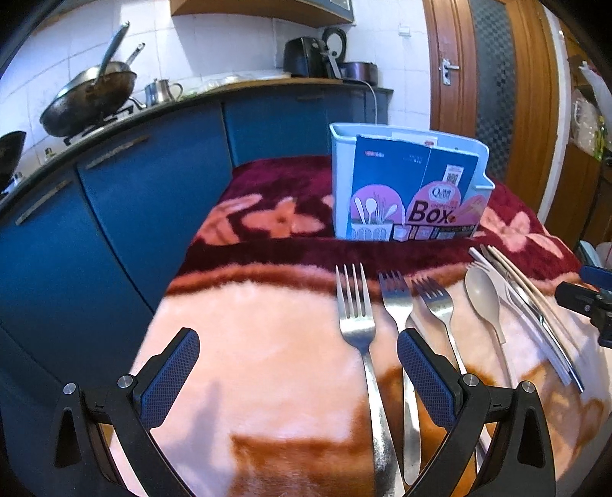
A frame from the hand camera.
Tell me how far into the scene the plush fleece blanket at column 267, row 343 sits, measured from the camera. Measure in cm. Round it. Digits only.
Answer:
16
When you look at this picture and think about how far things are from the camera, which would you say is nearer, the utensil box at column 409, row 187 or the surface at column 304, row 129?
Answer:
utensil box at column 409, row 187
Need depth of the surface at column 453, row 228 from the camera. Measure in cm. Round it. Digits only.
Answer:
23
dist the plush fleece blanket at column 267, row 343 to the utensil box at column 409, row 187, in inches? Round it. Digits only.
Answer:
7
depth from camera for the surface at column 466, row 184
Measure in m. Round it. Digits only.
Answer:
0.18
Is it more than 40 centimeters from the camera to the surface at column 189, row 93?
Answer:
Yes.
